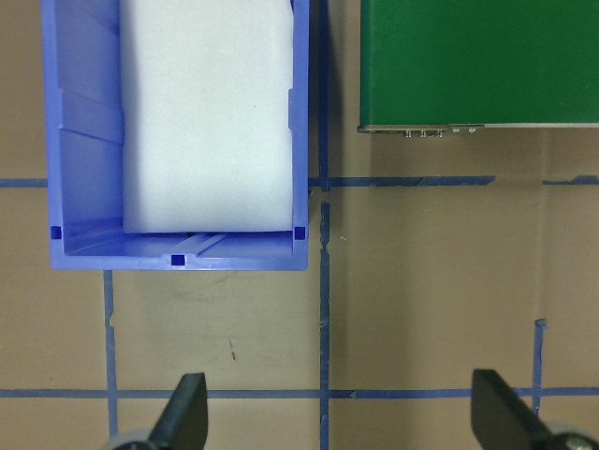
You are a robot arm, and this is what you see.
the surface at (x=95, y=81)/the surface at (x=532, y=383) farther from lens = surface at (x=532, y=383)
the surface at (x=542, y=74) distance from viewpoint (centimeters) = 38.0
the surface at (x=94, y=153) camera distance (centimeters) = 37.6
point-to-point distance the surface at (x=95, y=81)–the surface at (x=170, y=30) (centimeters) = 9.2
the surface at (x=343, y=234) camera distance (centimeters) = 46.6
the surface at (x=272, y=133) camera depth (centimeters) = 42.5
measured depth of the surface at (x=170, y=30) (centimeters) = 41.9
